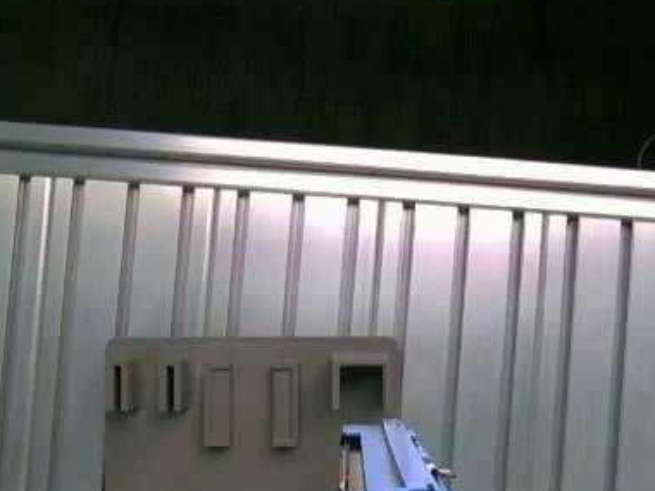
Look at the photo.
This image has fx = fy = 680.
distance from camera to the slatted metal table @ (630, 414) = 471 mm.
camera range to the grey fixture plate @ (233, 466) = 465 mm.
measured distance the grey fixture plate @ (233, 466) to the slatted metal table @ (630, 414) = 285 mm.
